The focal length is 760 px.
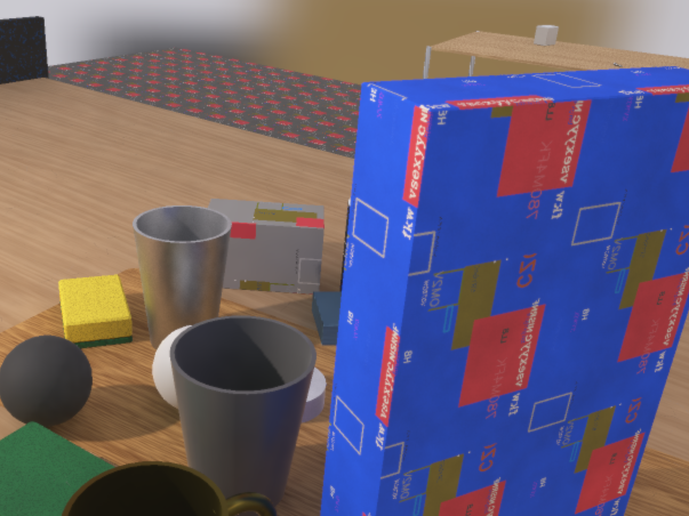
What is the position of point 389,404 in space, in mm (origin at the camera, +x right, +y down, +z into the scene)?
(21, 70, 364)

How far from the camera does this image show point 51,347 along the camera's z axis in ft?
1.740

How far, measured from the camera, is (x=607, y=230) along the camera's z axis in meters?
0.391

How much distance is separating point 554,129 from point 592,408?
18.6cm

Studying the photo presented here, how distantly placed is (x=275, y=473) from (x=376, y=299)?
7.01 inches

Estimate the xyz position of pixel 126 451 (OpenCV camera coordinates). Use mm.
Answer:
(-156, 139, 536)

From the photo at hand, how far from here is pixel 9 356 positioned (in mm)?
528

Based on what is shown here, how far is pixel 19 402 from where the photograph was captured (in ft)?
1.694

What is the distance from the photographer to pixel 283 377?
1.690ft

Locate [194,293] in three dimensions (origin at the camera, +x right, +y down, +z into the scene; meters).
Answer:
(-0.124, 0.030, 0.625)

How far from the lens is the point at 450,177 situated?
0.324 meters

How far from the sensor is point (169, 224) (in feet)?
2.191

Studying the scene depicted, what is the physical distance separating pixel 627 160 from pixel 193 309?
0.377 m

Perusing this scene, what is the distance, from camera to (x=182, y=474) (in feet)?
1.306

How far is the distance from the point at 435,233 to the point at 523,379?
11.8 centimetres

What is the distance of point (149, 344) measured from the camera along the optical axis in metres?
0.668
